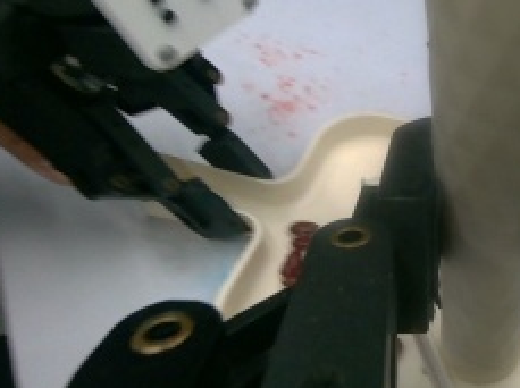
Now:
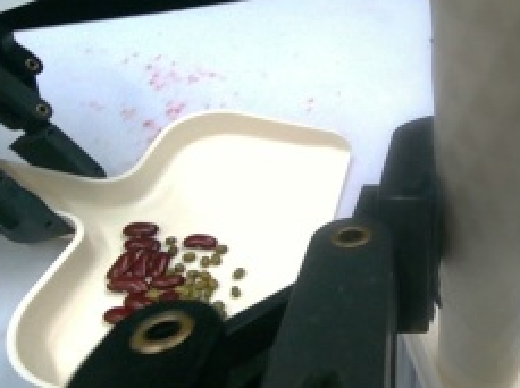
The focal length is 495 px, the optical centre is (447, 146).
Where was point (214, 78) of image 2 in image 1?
[316, 55]
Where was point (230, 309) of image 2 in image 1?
hidden
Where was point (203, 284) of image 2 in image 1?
hidden
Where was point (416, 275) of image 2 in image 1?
on the gripper
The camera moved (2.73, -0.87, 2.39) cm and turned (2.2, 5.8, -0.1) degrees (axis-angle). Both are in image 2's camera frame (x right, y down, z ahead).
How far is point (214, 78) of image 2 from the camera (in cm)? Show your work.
Match in image 1: (316, 55)
Lens distortion: small
Without the rotation = (316, 55) rotated by (-2.2, -5.8, 0.1) degrees = (262, 72)
Parallax in x = 262 − 214 = 48 px
Pixels from centre = 262 − 447 = -185 px
Depth = (focal length × move right − pixels from centre × move ahead) / parallax = (495 × 2.73 − (-185) × 2.39) / 48 = (1351.35 − (-442.15)) / 48 = 1793.5 / 48 = 37.4 cm
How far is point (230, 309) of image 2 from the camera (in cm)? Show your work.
Match in image 1: hidden, so can't triangulate
Depth by eye ≈ 22.4 cm
